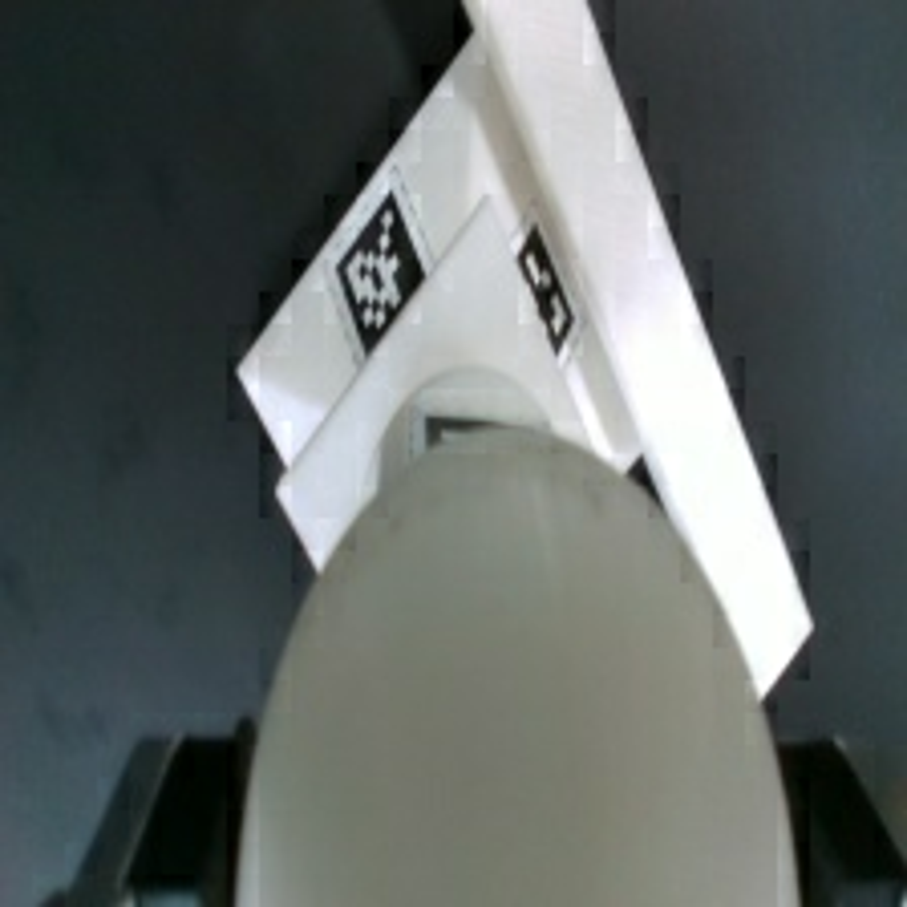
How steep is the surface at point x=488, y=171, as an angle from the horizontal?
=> Roughly 12 deg.
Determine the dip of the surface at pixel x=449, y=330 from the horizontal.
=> Roughly 2 deg.
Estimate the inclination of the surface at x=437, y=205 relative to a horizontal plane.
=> Roughly 22 deg.
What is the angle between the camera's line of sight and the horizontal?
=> Roughly 73 deg.
